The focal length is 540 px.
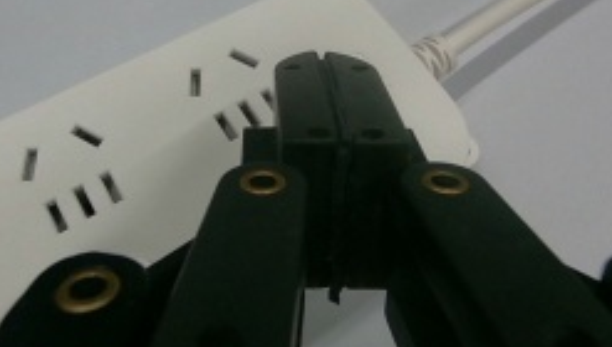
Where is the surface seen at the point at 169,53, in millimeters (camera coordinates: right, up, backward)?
(-35, 30, -133)

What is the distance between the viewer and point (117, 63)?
0.17 metres

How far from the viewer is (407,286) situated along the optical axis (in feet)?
0.26

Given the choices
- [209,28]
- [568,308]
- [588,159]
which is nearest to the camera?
[568,308]

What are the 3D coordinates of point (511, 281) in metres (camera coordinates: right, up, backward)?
(0.023, -0.012, -0.063)

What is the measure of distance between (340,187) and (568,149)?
11.4 cm

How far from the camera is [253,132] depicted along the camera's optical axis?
9.8 centimetres

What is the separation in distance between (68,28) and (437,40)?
0.384 ft

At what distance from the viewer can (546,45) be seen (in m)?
0.18

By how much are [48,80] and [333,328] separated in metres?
0.11

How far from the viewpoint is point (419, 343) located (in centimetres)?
7.7

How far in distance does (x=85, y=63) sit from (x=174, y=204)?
0.07 m

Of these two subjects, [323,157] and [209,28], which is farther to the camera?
[209,28]

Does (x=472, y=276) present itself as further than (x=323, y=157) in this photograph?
No

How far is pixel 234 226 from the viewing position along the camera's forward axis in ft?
0.23

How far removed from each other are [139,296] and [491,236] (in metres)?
0.04

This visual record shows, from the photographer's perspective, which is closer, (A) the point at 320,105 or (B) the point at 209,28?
(A) the point at 320,105

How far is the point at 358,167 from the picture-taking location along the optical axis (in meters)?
0.08

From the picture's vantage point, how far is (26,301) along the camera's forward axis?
60mm

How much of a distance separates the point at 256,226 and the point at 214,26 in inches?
3.27

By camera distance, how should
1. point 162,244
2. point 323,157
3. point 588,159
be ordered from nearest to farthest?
1. point 323,157
2. point 162,244
3. point 588,159

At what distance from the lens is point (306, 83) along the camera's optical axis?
10.0 cm

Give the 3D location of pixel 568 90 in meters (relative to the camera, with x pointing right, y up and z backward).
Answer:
(0.087, 0.028, -0.180)
